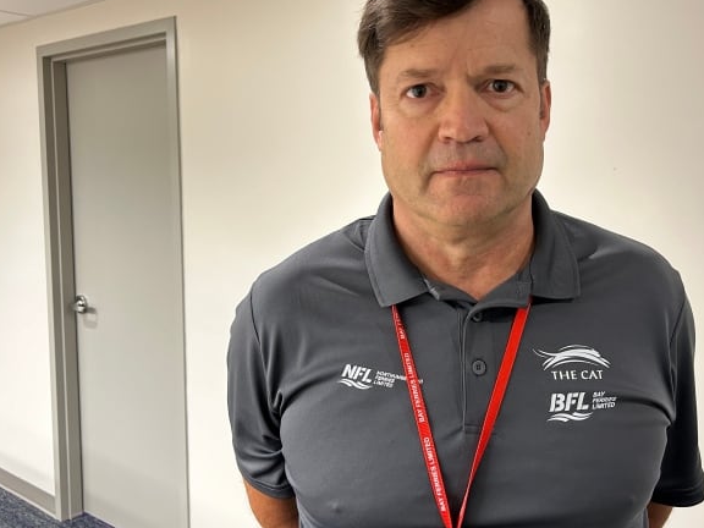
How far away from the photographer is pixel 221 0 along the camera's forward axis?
8.47 ft

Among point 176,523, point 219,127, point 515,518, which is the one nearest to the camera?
point 515,518

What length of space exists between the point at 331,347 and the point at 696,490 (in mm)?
721

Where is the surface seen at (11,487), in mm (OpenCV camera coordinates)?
(-1810, 1186, 4001)

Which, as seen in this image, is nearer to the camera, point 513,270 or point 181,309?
point 513,270

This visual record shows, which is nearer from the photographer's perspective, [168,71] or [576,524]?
[576,524]

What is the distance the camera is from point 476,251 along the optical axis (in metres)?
1.05

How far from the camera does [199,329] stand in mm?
2844

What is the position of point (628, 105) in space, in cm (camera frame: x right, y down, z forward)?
(66, -38, 169)

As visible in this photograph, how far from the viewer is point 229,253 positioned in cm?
270

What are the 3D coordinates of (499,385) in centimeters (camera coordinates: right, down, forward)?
(20, 17, 99)

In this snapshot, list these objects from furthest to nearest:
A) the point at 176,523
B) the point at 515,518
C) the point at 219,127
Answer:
the point at 176,523 → the point at 219,127 → the point at 515,518

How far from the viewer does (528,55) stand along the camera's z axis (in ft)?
3.35

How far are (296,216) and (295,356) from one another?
1369mm

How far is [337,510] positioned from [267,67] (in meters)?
1.79

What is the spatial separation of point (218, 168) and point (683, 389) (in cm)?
194

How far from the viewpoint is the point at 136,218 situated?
323cm

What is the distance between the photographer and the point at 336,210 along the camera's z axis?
92.2 inches

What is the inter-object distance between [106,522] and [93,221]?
147 cm

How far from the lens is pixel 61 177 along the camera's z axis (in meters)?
3.49

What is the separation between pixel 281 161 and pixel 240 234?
0.33 meters

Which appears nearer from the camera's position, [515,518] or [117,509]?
[515,518]

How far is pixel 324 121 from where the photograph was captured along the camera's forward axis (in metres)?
2.34
